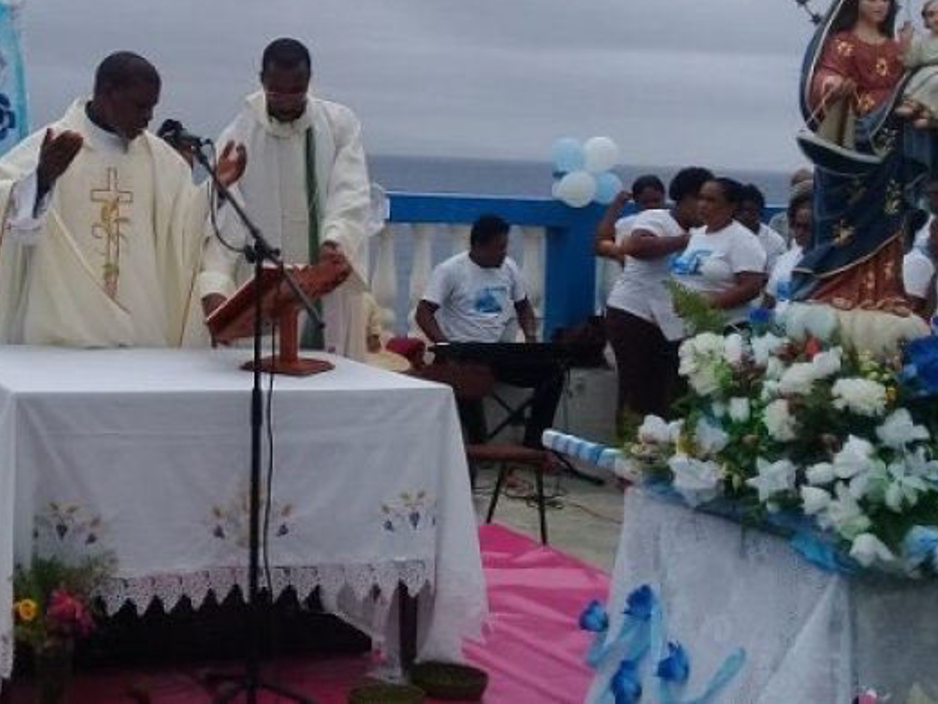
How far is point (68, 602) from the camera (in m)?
4.352
